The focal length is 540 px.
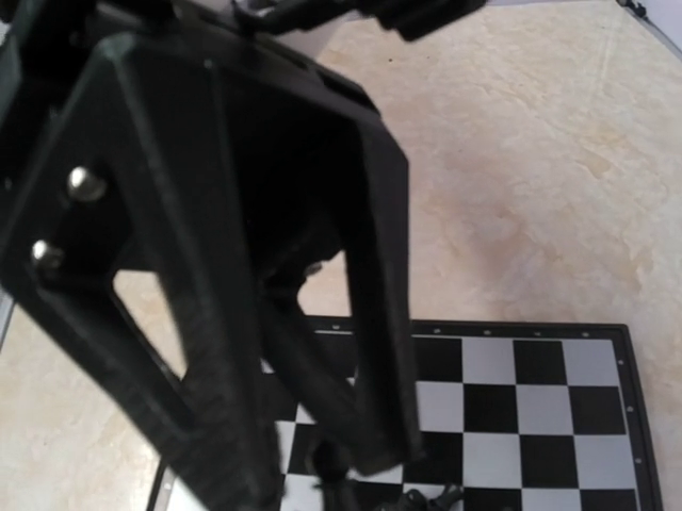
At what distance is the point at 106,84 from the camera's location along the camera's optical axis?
0.270 ft

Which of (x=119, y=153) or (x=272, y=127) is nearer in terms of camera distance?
(x=119, y=153)

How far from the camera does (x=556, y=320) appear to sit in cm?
35.3

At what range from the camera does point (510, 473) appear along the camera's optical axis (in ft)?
0.902

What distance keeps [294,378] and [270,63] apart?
0.074 m

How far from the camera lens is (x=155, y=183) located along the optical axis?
0.081 metres

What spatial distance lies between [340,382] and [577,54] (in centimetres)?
58.8

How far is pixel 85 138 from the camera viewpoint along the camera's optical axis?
0.288 feet

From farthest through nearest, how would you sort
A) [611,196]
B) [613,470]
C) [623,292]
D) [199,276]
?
1. [611,196]
2. [623,292]
3. [613,470]
4. [199,276]

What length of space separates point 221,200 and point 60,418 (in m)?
0.329

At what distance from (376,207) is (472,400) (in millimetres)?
220

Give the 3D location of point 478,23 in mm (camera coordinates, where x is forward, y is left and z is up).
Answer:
(643, -180, 292)

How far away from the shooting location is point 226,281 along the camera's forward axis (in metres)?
0.084

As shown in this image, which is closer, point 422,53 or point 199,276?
point 199,276

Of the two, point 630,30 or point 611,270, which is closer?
point 611,270

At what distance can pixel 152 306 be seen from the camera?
399 mm

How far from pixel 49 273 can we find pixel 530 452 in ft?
0.867

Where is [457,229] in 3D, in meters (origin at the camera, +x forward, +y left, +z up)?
(0.417, -0.095, 0.020)

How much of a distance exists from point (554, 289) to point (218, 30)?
0.324 metres

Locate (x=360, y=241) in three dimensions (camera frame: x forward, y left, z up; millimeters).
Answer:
(120, -5, 3)

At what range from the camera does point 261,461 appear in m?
0.080

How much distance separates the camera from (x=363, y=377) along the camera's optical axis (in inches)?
4.48

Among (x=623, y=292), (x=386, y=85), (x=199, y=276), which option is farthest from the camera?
(x=386, y=85)
